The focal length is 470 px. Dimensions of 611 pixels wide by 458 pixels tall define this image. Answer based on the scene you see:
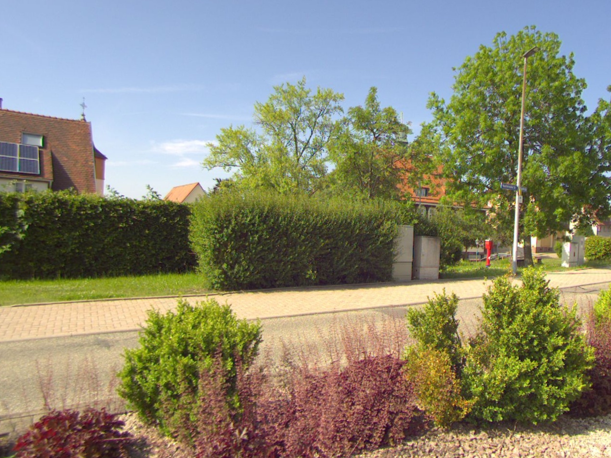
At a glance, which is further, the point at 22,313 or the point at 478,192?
the point at 478,192

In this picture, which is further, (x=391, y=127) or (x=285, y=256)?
(x=391, y=127)

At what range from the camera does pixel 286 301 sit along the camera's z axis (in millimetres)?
9660

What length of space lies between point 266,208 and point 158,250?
4.91m

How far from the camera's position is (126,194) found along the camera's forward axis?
14793 mm

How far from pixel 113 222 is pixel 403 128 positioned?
8.52m

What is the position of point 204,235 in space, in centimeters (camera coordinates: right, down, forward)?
(-215, 15, 1038)

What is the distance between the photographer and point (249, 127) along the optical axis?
4401cm

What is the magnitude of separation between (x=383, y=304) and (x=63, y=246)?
8748 mm

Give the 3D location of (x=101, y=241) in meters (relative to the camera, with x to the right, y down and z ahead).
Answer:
(-5.63, 0.33, 13.62)

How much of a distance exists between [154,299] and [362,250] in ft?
17.2

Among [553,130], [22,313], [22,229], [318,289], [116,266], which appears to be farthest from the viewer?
[553,130]

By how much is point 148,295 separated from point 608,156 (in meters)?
21.6

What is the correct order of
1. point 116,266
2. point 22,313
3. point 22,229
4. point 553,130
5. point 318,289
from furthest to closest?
point 553,130 → point 116,266 → point 22,229 → point 318,289 → point 22,313

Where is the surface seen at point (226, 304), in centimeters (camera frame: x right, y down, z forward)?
(-150, 140, 920)

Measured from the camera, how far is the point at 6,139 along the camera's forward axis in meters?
29.6

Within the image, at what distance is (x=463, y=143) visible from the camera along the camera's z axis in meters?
21.1

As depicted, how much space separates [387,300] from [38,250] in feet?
29.7

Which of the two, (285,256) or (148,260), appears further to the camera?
(148,260)

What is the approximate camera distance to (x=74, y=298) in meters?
9.12

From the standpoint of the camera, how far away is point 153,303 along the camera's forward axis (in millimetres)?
8968

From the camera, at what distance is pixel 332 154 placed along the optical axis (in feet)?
44.5

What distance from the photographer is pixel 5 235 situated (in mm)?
12370
